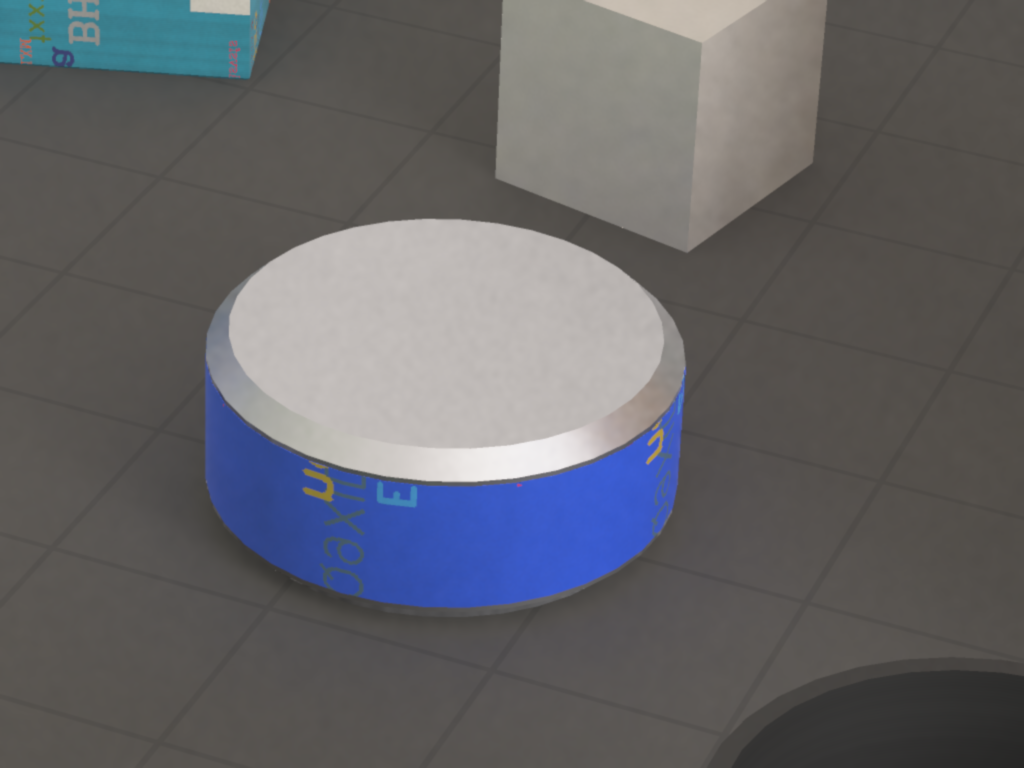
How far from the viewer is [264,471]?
2.312 ft

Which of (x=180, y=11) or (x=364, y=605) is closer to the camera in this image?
(x=364, y=605)

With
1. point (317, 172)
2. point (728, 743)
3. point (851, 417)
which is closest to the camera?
point (728, 743)

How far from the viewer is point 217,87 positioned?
86.9 cm

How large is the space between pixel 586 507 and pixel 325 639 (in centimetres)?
5.0

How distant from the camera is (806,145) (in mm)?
846

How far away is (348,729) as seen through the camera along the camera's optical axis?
2.238 feet

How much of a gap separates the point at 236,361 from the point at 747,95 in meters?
0.150

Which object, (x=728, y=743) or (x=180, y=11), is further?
(x=180, y=11)

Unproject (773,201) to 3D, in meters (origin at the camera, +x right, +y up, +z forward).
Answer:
(0.053, 0.037, 0.837)

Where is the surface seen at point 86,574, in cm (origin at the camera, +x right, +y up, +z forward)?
(-7.4, -3.3, 71.7)

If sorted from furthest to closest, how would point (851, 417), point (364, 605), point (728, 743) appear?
1. point (851, 417)
2. point (364, 605)
3. point (728, 743)

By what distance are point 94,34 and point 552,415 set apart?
0.208 metres

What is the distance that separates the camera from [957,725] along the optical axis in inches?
22.45

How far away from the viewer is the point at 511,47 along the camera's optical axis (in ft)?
2.699

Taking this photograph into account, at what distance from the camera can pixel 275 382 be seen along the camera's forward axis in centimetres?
70.7

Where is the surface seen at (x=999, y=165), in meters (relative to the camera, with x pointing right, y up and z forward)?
(0.102, 0.046, 0.853)

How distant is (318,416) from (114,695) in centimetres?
5.9

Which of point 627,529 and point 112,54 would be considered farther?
point 112,54

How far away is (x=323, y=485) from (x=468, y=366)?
3.6 centimetres

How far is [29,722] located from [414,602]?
7.0cm

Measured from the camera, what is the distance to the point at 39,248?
810 millimetres

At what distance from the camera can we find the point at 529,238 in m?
0.751
